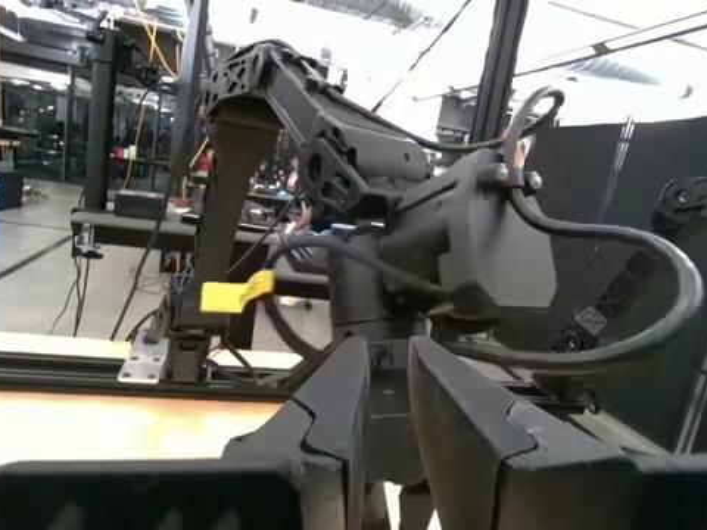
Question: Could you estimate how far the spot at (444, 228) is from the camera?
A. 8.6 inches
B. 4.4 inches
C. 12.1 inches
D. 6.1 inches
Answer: A

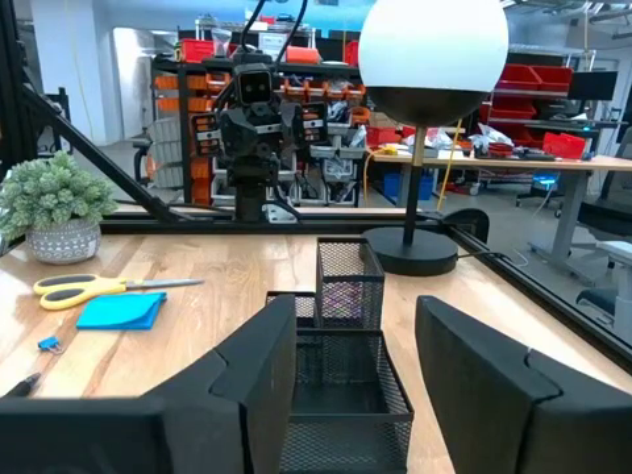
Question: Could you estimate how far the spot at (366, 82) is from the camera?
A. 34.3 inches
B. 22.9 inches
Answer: B

